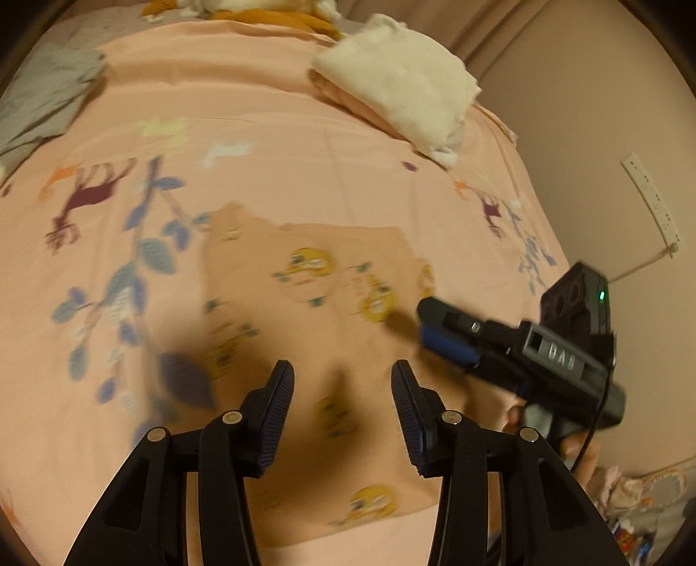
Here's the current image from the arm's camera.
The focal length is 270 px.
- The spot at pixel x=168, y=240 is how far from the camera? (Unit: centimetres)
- Depth: 18.2 centimetres.
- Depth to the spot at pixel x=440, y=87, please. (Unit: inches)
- Roughly 13.0 inches from the viewpoint.
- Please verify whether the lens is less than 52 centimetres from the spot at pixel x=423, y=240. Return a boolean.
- true
